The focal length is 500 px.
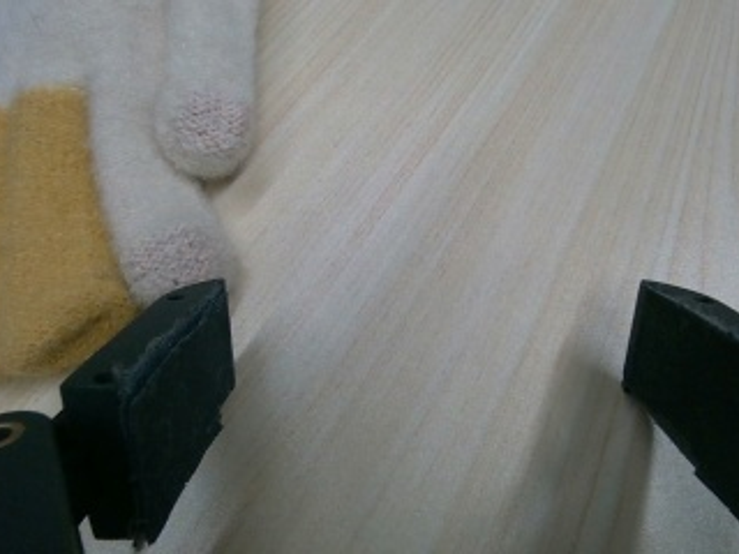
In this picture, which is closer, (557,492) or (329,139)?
(557,492)

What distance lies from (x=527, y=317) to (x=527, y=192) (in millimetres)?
35

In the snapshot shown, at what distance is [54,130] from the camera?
11.5 centimetres

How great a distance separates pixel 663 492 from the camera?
0.306ft

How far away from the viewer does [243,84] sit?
0.126 m

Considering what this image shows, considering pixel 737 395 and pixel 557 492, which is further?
pixel 557 492

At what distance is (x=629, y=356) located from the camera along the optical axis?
0.313ft

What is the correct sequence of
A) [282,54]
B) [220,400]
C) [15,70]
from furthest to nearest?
[282,54], [15,70], [220,400]

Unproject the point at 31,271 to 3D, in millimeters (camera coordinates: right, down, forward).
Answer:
(-67, -1, 101)

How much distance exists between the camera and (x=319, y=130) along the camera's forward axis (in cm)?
13.7

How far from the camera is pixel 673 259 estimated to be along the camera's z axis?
0.116 metres

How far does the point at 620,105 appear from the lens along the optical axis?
0.458 feet

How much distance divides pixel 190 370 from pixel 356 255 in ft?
0.177

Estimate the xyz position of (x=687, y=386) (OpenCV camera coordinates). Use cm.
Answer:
(5.0, 1.7, 7.6)

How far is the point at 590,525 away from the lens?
9.1 centimetres

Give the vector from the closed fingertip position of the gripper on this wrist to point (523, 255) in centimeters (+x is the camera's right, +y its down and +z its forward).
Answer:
(2.3, -1.3, 0.5)

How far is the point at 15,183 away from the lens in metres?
0.110

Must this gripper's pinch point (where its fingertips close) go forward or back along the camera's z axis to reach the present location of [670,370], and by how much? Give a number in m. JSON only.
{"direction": "back", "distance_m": 0.034}

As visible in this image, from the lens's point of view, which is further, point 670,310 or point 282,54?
point 282,54

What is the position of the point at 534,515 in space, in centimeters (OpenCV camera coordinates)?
(3.1, 4.5, 9.2)

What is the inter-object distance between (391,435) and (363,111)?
0.088 m

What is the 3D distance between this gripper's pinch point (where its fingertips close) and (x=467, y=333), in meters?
0.010

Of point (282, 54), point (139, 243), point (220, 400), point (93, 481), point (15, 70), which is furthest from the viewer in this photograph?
point (282, 54)

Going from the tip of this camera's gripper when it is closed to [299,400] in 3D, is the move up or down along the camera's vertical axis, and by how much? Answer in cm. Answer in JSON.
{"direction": "down", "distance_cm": 1.8}

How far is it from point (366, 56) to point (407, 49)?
0.013 metres

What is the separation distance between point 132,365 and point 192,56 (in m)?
0.089

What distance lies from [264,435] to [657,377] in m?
0.073
